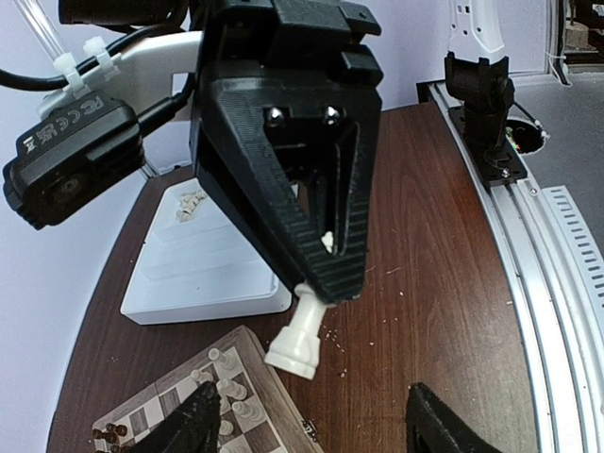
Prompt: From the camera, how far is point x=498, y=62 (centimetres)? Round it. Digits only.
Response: 29

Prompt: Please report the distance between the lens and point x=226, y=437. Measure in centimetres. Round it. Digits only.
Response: 27

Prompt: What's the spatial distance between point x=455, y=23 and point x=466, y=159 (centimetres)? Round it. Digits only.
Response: 20

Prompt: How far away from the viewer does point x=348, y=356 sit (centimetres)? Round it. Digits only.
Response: 31

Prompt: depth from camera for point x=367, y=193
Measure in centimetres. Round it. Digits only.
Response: 11

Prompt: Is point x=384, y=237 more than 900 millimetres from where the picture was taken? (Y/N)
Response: N

